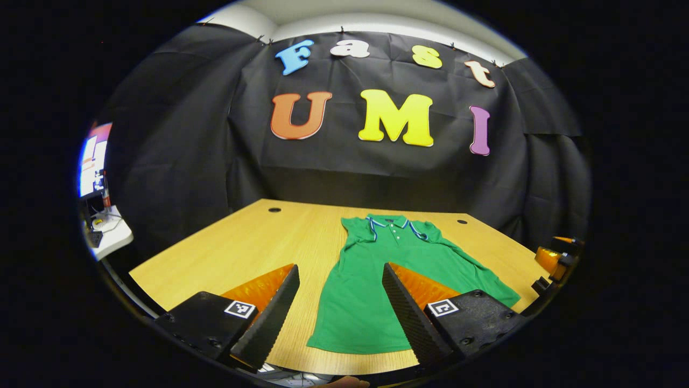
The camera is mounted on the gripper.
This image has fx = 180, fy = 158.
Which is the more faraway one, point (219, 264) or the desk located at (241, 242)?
The desk located at (241, 242).

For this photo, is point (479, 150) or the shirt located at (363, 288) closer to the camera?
The shirt located at (363, 288).

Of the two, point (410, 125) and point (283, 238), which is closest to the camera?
Point (283, 238).

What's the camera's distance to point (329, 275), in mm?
305 mm.

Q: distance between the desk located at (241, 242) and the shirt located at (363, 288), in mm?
325 mm.

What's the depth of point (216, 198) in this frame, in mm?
703 mm.

